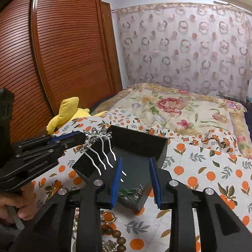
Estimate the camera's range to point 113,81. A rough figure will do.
It's roughly 129 centimeters from the lens.
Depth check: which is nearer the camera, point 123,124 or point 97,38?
Point 123,124.
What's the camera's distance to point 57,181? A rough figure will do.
23 centimeters from the camera.
